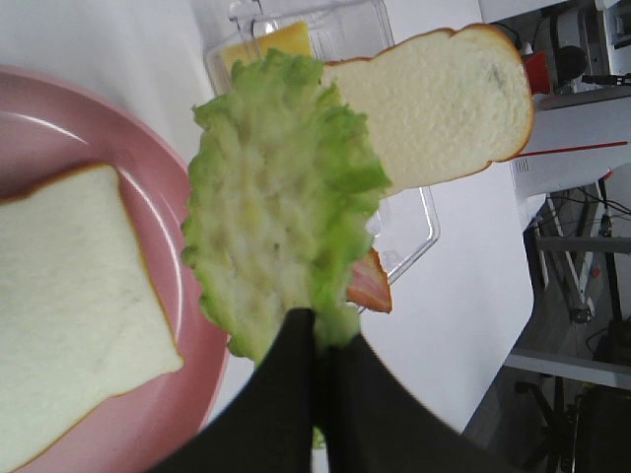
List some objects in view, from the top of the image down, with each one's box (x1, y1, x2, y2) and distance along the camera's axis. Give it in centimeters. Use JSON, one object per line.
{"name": "clear plastic container", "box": [205, 0, 439, 283], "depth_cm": 38.3}
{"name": "yellow cheese slice", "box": [221, 21, 312, 72], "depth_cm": 23.4}
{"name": "white bread slice", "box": [322, 25, 533, 195], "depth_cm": 32.8}
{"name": "pink plate", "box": [0, 67, 227, 473], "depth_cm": 21.2}
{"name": "white bread slice", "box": [0, 166, 182, 472], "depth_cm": 20.6}
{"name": "bacon slice", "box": [347, 248, 392, 312], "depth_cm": 26.1}

